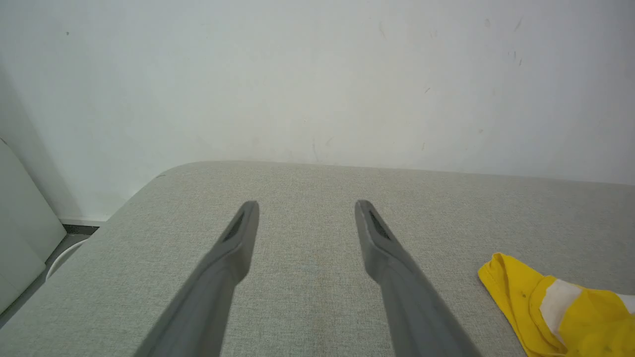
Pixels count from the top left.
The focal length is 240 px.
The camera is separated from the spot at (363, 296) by 0.217 m.
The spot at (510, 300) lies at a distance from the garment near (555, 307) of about 0.033 m.
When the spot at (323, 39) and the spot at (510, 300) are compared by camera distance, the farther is the spot at (323, 39).
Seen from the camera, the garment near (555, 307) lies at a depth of 0.189 m.
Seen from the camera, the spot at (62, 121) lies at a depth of 0.584 m.
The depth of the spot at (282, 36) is 0.477 m.
